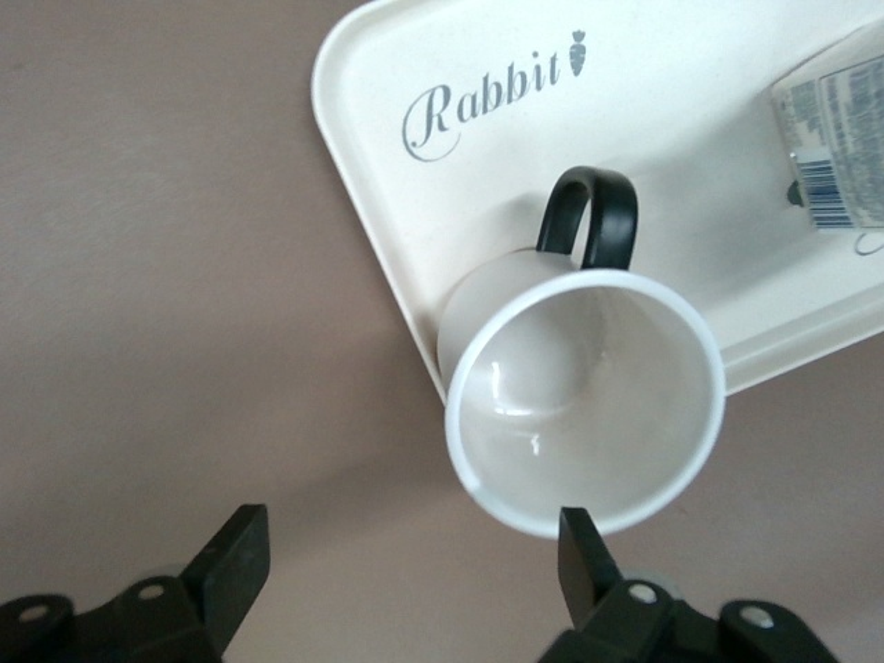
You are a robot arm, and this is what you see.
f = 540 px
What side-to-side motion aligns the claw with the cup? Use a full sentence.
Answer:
The left/right gap between the gripper fingers and the cup measures 79 millimeters right.
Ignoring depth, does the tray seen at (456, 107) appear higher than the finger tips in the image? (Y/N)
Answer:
Y.
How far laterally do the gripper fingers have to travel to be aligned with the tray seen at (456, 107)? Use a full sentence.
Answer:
The lateral move that lines the hand up with the tray is 14 millimeters right.
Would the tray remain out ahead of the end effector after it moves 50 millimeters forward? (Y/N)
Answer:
Y.
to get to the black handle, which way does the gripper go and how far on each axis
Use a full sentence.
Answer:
To bring the fingertips to the black handle, the gripper must move 64 millimeters right, 103 millimeters up and 16 millimeters forward.
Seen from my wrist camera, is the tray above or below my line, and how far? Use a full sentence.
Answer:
The up/down move of the end effector in its own frame that lines it up with the tray is 153 millimeters up.
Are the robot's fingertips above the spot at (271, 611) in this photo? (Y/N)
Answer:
Y.
